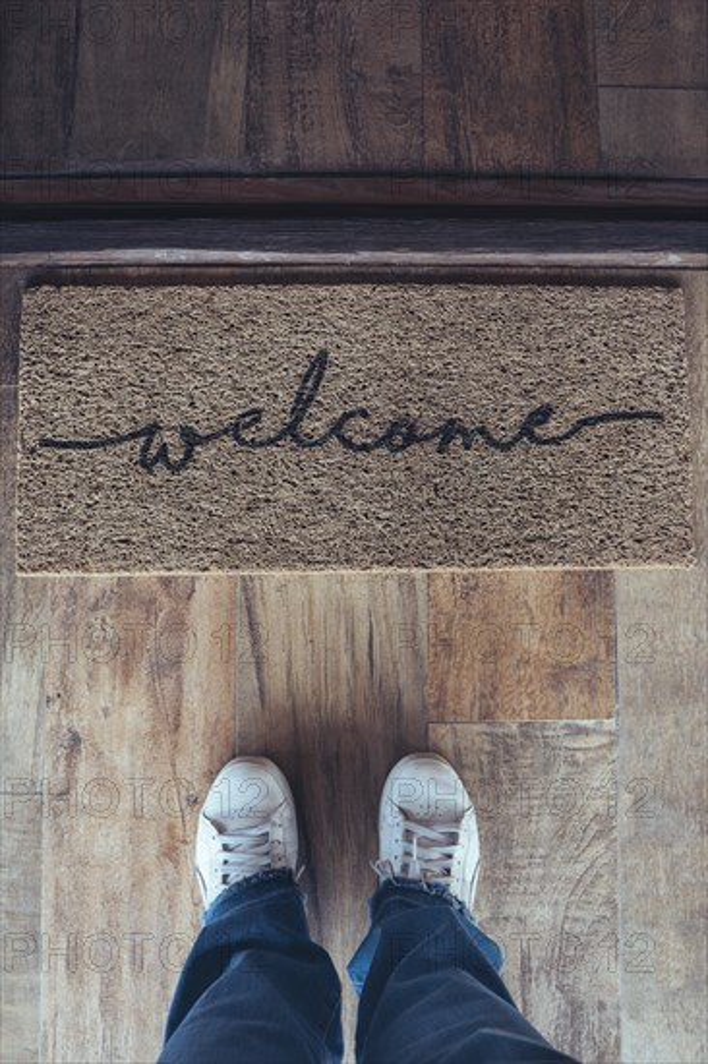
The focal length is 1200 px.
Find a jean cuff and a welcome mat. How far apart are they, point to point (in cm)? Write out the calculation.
Jean cuff: pixel (418, 888), depth: about 125.8 cm
Welcome mat: pixel (354, 428), depth: about 131.4 cm
Offset in the image plane: about 49.1 cm
Depth offset = 131.4 - 125.8 = 5.6 cm
Distance = sqrt(offset in the image plane^2 + depth offset^2) = sqrt(49.1^2 + 5.6^2) = 49.4 cm
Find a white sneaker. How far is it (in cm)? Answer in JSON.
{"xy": [428, 827], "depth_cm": 128.3}
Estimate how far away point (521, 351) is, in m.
1.327
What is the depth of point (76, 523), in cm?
130.5
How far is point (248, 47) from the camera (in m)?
1.347
